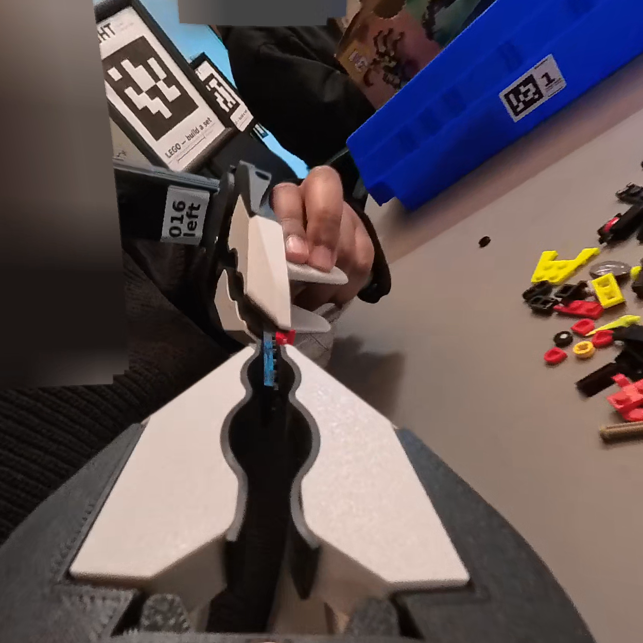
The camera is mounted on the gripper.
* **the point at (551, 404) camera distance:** 7.8 in
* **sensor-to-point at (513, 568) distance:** 2.5 in
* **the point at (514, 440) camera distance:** 7.8 in
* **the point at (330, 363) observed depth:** 14.6 in
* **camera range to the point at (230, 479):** 3.0 in
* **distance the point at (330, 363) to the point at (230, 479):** 11.7 in
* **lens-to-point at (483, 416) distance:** 8.6 in
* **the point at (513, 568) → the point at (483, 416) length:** 6.4 in
